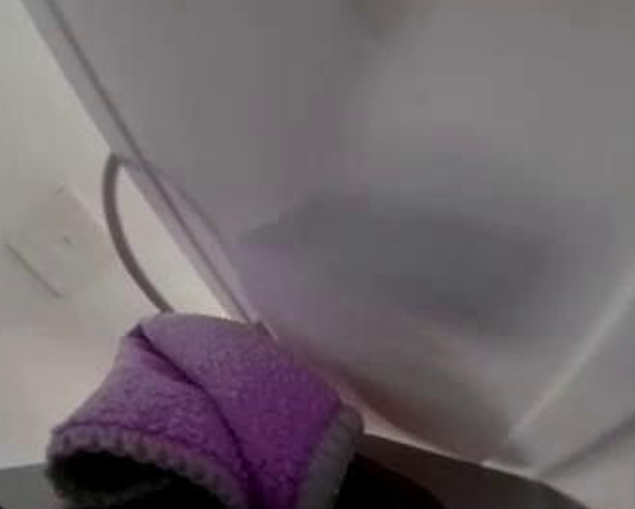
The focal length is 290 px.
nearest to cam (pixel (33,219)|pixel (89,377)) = Pixel (33,219)
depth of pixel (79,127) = 22.9 centimetres
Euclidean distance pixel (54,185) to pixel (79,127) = 6.6 centimetres
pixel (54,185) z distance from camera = 22.3 centimetres
